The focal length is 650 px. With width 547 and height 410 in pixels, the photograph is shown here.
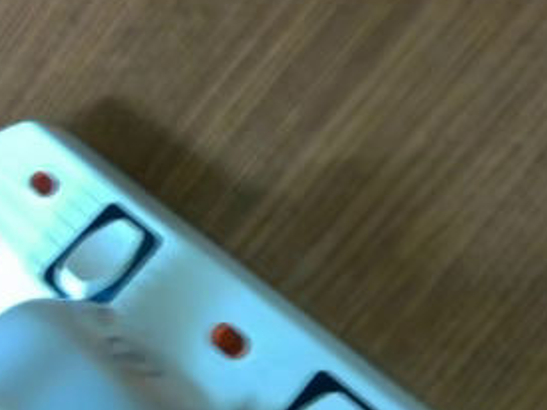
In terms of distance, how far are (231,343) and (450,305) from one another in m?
0.042

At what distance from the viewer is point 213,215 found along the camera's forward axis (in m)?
0.144

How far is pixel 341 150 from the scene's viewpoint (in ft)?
0.444

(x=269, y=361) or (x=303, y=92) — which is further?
(x=303, y=92)

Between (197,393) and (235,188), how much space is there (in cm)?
5.4

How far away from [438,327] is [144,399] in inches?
2.35

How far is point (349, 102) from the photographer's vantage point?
0.137m

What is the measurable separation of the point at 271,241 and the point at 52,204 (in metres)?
0.046

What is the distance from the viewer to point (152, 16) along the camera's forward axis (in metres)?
0.162

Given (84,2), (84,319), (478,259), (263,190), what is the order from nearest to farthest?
(84,319) → (478,259) → (263,190) → (84,2)

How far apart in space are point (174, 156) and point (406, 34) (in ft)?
0.192

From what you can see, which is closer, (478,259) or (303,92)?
(478,259)

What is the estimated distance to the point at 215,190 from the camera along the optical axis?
0.145m

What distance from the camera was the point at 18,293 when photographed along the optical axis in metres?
0.129

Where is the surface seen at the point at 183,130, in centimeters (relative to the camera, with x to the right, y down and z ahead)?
(-2.1, -1.7, 15.2)

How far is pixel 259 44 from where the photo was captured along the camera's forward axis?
14.8cm

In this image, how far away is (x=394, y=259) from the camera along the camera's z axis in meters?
0.126

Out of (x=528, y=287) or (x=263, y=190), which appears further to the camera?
(x=263, y=190)

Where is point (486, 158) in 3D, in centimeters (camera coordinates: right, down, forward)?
(4.1, -0.9, 12.3)

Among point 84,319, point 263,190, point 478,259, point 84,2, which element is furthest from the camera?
point 84,2

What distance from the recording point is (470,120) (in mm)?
126

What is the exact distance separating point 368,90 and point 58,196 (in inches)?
2.69

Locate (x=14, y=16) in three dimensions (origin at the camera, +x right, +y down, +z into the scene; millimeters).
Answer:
(-70, -51, 181)
